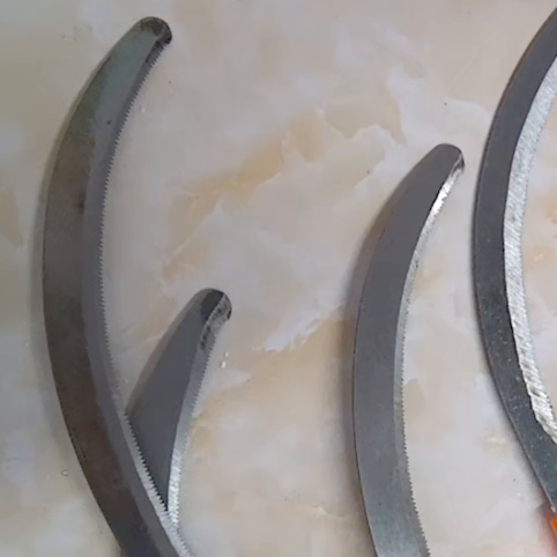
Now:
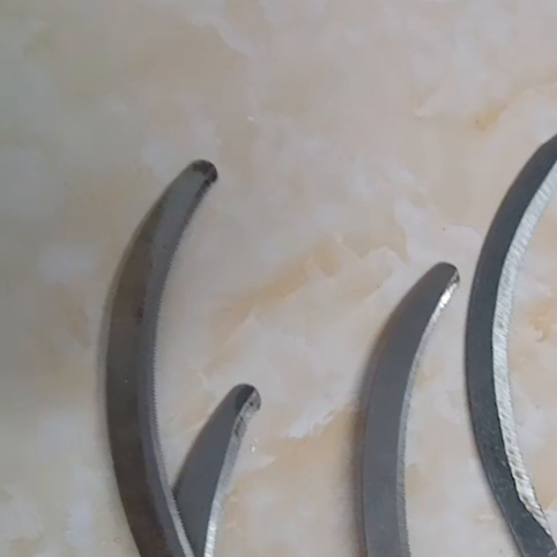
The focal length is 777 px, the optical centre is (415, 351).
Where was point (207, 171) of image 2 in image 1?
[159, 31]
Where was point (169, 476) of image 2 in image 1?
[123, 398]
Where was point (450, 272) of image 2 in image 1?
[453, 155]
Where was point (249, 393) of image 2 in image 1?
[216, 299]
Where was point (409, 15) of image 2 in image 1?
out of view
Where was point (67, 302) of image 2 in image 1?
out of view
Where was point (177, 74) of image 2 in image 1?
out of view
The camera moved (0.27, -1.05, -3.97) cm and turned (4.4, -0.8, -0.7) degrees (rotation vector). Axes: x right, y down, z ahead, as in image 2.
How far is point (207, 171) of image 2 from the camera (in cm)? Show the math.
Same point in image 1: (159, 31)
Lens distortion: small, but non-square pixels can throw off triangulation
Estimated depth ~ 26.7 cm
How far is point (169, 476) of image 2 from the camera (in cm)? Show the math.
Same point in image 1: (123, 398)
Lens distortion: small, but non-square pixels can throw off triangulation
Estimated depth ~ 25.3 cm
